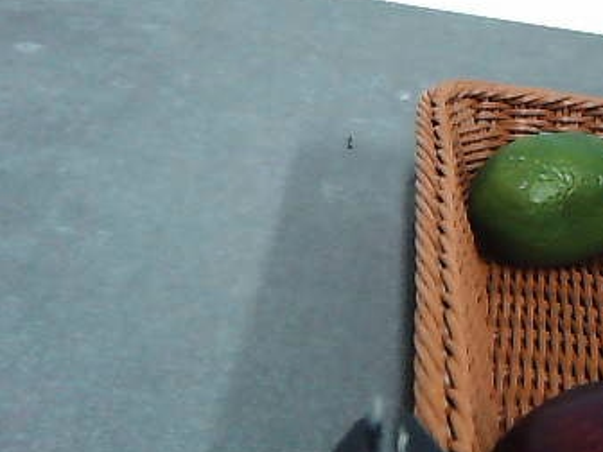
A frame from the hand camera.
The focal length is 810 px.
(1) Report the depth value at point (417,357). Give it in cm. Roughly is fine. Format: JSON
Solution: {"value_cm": 23}
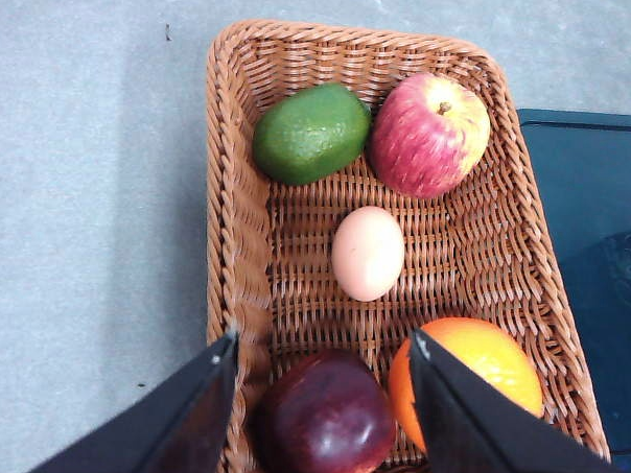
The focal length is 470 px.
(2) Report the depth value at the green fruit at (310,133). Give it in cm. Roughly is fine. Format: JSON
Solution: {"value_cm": 28}
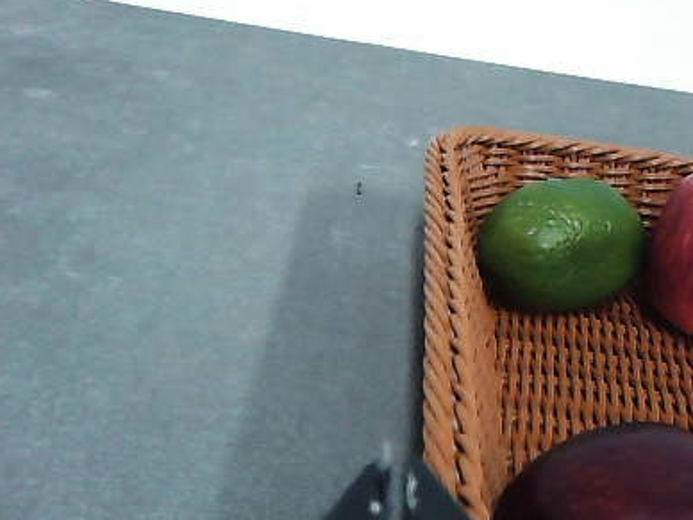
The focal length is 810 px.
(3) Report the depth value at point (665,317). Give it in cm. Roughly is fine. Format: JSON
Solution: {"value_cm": 35}
